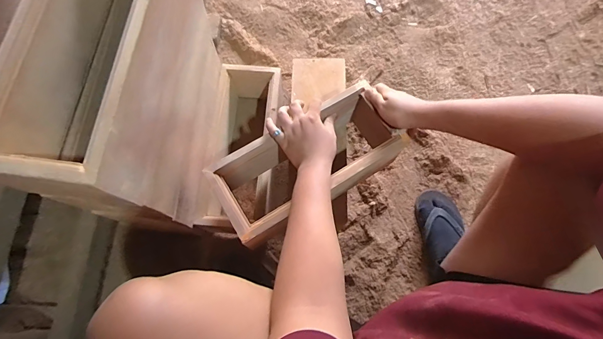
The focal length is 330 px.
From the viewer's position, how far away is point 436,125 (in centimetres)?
51.8

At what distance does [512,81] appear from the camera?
93.5 cm

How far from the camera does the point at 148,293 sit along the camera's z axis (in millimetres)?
332

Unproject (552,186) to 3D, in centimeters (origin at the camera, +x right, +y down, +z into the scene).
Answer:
(31.4, 2.2, 41.3)

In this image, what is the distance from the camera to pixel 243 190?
847 millimetres

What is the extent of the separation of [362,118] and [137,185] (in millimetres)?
459

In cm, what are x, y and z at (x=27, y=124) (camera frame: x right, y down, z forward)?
(-34.1, -5.6, 41.1)

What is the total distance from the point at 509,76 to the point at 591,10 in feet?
1.136

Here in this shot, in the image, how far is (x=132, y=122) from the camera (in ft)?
1.299

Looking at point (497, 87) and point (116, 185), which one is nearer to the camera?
point (116, 185)

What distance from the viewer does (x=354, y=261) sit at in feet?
2.596

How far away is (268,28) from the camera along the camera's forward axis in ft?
3.240

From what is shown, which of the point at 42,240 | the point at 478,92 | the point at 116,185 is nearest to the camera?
the point at 116,185

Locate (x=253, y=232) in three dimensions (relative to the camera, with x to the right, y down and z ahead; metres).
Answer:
(-0.077, 0.102, 0.537)

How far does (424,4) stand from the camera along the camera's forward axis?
40.32 inches

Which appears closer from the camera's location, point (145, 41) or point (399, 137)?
point (145, 41)

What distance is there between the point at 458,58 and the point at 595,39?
391 millimetres

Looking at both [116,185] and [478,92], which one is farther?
[478,92]

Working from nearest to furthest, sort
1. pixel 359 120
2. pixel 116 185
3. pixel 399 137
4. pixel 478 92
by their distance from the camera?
pixel 116 185, pixel 399 137, pixel 359 120, pixel 478 92

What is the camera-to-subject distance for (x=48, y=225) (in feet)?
2.715

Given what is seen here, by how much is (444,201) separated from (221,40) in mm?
759

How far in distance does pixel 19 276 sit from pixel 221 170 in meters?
0.579

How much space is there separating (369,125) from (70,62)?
536 mm
